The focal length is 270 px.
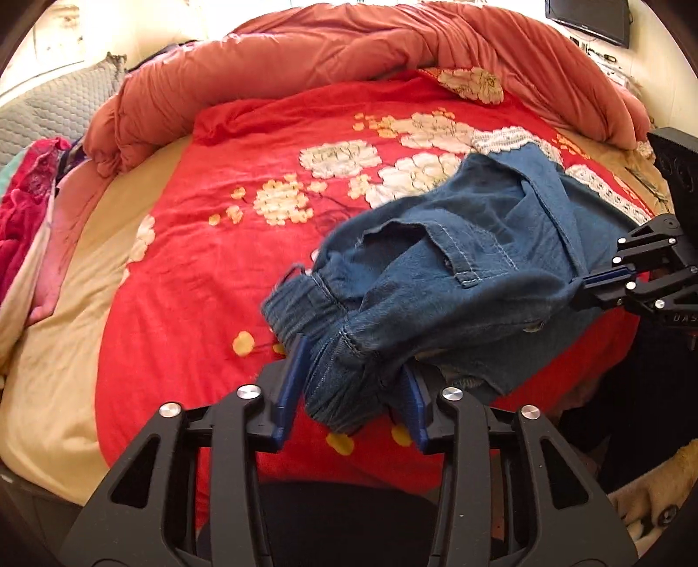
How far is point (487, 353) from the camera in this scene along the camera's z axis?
126 millimetres

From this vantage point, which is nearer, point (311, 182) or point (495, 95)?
point (311, 182)

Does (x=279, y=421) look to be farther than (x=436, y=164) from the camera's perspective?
No

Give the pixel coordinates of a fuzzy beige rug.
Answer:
(655, 493)

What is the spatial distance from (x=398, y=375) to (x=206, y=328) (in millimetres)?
147

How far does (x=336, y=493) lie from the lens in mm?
115

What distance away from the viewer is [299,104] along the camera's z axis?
1.421 feet

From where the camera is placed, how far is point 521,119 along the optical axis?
44.4 centimetres

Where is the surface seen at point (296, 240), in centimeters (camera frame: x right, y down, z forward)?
(-4.7, -3.6, 24.2)

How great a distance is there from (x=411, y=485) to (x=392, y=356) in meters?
0.093

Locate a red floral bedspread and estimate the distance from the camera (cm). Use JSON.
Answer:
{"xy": [217, 261], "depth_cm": 22.6}

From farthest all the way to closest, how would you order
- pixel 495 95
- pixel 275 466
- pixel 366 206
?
pixel 495 95, pixel 366 206, pixel 275 466

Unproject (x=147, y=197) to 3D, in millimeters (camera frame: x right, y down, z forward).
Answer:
(-349, -142, 356)

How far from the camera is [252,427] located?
66 millimetres

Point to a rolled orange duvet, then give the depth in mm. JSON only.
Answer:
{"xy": [305, 57], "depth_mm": 422}

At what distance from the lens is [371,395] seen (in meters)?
0.118

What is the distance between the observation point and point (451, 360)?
12.2 centimetres

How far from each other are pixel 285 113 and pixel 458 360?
0.496 meters

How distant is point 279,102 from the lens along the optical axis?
0.424 metres

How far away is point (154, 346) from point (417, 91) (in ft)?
2.083

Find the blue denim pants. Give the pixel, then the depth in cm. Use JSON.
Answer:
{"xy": [458, 261], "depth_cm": 11.6}
